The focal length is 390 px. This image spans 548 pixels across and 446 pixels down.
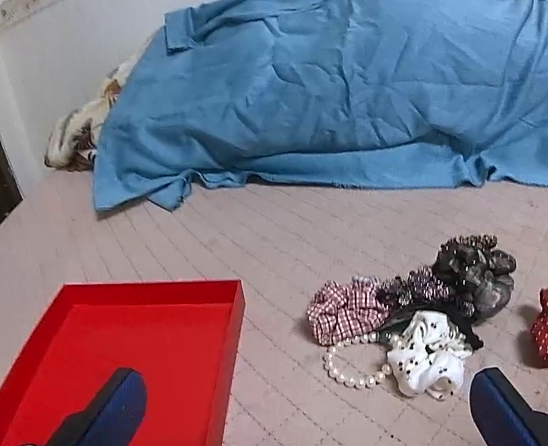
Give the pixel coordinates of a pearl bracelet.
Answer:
(353, 372)

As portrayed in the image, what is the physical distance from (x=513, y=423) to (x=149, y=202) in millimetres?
662

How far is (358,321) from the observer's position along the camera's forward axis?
0.342 metres

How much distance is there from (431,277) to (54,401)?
0.398 meters

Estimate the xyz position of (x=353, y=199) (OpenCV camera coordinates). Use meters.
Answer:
(0.122, -0.037, 0.584)

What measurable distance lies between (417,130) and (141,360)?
0.548 metres

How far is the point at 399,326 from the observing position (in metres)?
0.362

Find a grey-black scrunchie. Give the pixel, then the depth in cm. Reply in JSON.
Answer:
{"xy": [474, 271], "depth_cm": 34.1}

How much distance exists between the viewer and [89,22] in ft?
2.974

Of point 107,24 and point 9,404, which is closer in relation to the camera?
point 9,404

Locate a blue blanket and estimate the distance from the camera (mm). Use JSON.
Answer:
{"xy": [355, 83], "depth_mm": 604}

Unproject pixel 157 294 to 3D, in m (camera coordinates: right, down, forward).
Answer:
(-0.134, 0.079, 0.422)

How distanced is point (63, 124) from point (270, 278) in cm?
76.3

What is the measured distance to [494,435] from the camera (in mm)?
78

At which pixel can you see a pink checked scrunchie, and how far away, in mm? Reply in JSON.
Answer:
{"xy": [343, 310], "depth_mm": 350}

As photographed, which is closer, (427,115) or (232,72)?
(427,115)

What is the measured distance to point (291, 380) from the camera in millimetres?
325

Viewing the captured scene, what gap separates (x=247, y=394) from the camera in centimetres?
31.7

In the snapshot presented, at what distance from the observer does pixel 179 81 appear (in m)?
0.764

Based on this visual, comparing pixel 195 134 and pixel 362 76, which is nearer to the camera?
pixel 362 76

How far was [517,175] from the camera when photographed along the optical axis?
57.6cm
